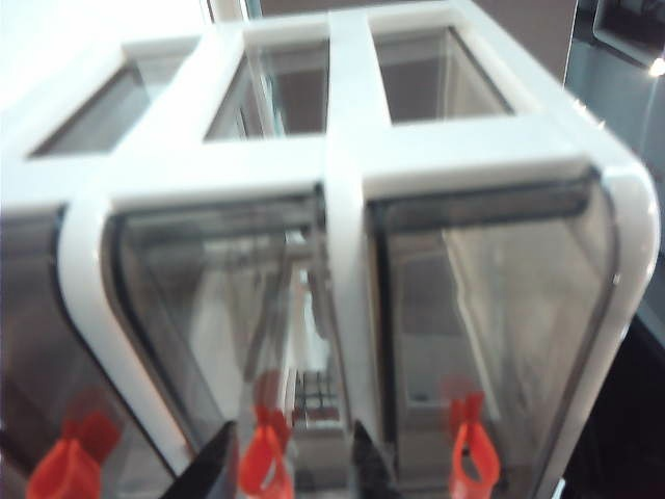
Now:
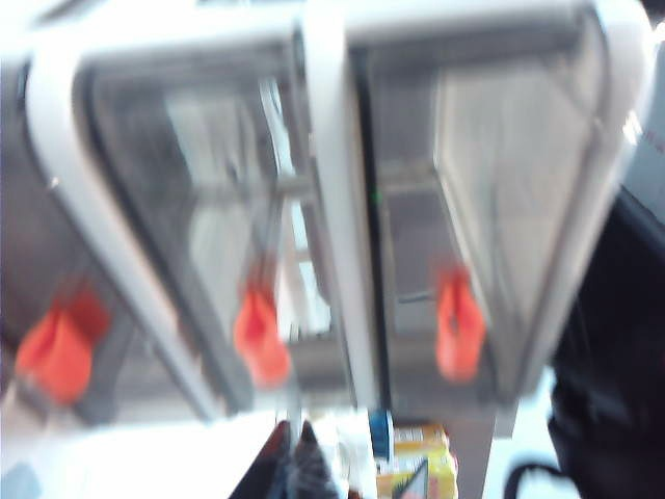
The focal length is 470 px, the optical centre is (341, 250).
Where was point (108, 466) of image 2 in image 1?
out of view
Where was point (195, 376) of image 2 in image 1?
hidden
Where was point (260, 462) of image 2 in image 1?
on the gripper
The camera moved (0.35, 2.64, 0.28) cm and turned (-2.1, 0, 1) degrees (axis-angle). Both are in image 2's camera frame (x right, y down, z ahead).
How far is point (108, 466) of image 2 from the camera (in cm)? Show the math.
Match in image 1: out of view, so can't triangulate
Depth by eye ≈ 17.9 cm
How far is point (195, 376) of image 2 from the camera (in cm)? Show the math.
Match in image 1: hidden, so can't triangulate
Depth by eye ≈ 13.5 cm
